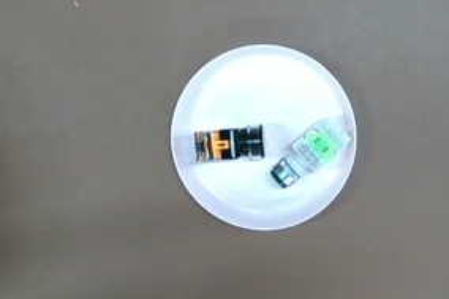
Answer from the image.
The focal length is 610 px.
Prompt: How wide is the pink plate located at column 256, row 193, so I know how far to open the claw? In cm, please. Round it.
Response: 18 cm

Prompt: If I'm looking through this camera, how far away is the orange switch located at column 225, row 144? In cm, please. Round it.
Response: 60 cm

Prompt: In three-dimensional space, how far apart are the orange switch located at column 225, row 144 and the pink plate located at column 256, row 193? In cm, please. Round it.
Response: 6 cm

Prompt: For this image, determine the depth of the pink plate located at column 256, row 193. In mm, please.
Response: 619 mm

